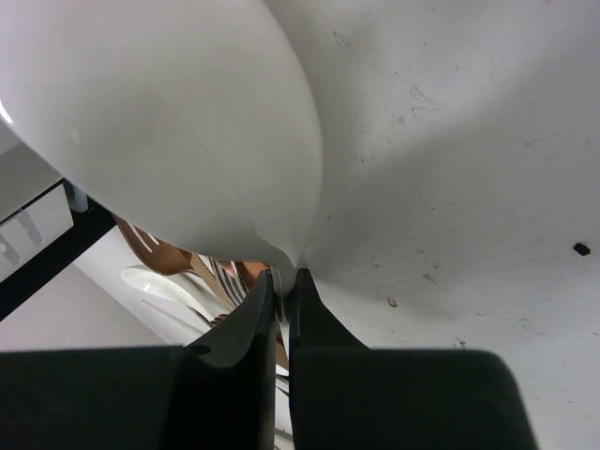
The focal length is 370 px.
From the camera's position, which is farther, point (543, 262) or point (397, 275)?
point (397, 275)

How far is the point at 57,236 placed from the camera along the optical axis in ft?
0.69

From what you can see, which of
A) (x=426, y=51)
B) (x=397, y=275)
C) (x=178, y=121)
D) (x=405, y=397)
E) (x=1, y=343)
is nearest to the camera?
(x=405, y=397)

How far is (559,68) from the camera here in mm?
56

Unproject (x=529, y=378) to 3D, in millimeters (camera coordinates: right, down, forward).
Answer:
(72, 48, 116)

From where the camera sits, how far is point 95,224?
0.23m

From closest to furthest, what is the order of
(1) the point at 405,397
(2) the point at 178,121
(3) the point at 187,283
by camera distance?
(1) the point at 405,397 < (2) the point at 178,121 < (3) the point at 187,283

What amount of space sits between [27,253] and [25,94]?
0.15 m

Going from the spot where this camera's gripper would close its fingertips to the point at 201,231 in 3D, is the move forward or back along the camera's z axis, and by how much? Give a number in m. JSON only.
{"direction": "back", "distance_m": 0.043}

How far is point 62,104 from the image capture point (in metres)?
0.08

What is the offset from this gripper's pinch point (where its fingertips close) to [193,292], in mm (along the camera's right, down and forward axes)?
(-68, 24, 100)

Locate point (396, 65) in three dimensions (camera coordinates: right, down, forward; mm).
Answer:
(18, -31, 70)

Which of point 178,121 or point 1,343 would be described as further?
point 1,343

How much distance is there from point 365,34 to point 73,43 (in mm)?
58

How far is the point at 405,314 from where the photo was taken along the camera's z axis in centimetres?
13.0

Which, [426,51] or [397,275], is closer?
[426,51]

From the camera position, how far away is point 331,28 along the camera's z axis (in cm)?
7.2

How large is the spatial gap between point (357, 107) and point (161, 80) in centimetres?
4.3

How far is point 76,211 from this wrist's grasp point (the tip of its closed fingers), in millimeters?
149

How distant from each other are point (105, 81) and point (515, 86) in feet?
0.26

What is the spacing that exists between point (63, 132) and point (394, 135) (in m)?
0.07

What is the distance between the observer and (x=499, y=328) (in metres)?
0.11

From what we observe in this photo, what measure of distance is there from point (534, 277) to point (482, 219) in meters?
0.02

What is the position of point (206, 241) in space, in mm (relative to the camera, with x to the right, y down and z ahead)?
(-28, 4, 109)

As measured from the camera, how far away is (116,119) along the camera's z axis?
0.273 ft

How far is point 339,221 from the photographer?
0.373 feet

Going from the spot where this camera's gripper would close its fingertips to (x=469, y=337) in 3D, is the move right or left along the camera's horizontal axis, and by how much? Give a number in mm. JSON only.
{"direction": "right", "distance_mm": 59}
